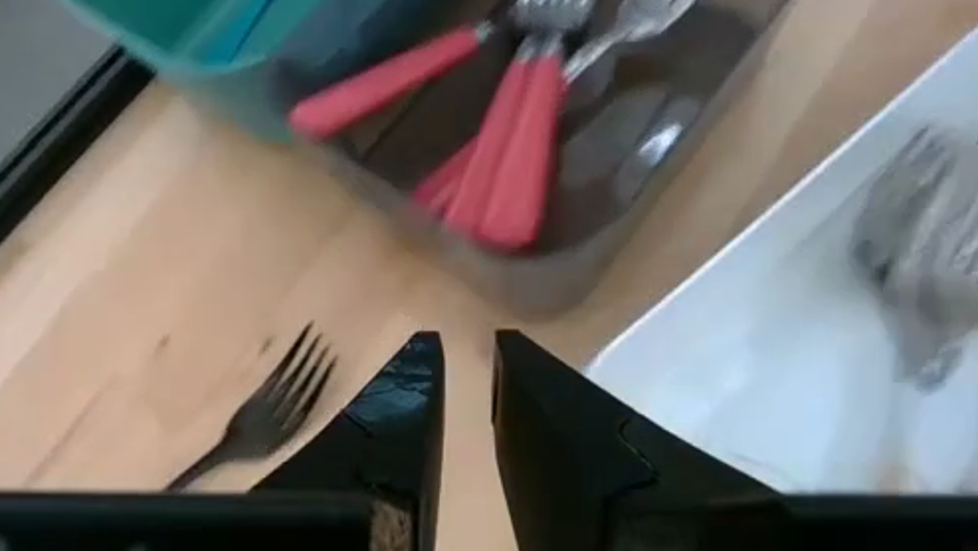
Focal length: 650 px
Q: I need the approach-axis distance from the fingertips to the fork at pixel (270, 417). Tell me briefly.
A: Close to 135 mm.
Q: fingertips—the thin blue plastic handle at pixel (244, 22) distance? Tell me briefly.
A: Estimated at 313 mm.
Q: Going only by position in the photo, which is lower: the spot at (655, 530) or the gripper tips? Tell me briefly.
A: The spot at (655, 530) is lower in the photo.
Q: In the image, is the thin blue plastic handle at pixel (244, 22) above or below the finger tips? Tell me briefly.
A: In the image, the thin blue plastic handle at pixel (244, 22) is above the finger tips.
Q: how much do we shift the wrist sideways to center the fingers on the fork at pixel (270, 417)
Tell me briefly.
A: I'd say 64 mm to the left.
